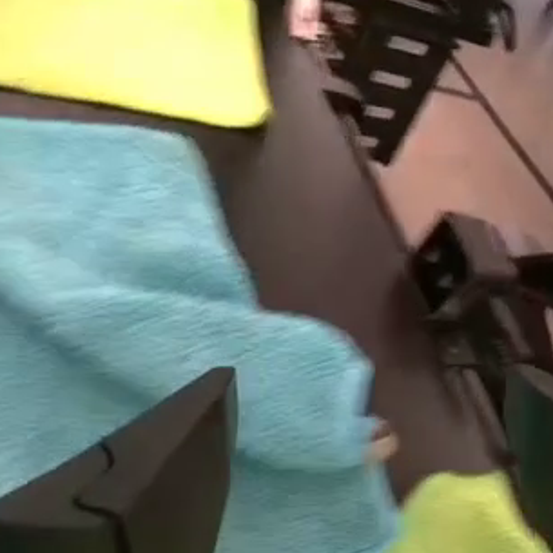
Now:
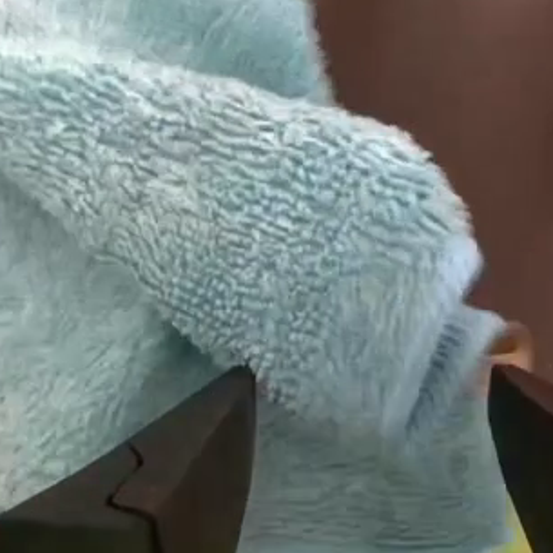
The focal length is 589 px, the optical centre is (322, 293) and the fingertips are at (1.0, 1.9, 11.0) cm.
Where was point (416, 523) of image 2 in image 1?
[344, 537]
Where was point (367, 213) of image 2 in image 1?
[306, 357]
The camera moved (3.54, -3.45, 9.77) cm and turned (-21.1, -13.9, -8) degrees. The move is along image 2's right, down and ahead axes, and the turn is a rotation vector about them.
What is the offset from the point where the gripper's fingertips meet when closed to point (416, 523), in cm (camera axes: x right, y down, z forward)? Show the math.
Same point in image 1: (344, 537)
Lens distortion: small
Corrected for the turn = (344, 537) rotated by (21.1, 13.9, 8) degrees = (466, 321)
Shift in y = 321 - 523 = -202 px
Pixels from centre = 321 - 293 = 28 px
Depth = (focal length * move down - pixels from centre * move ahead) / shift = (589 * (-3.45) - 28 * 9.77) / (-202) = (-2032.05 - 273.56) / (-202) = -2305.61 / (-202) = 11.4 cm
Right of the camera = (x - centre x) * depth / focal length = (416 - 322) * 11.4 / 589 = 1.8 cm
Down from the camera = (y - centre y) * depth / focal length = (523 - 293) * 11.4 / 589 = 4.5 cm
Offset = (right, down, depth) - fingertips = (1.8, 4.5, 11.4) - (1.0, 1.9, 11.0) = (0.8, 2.6, 0.4) cm
If I closed now, would that point be between the fingertips? no
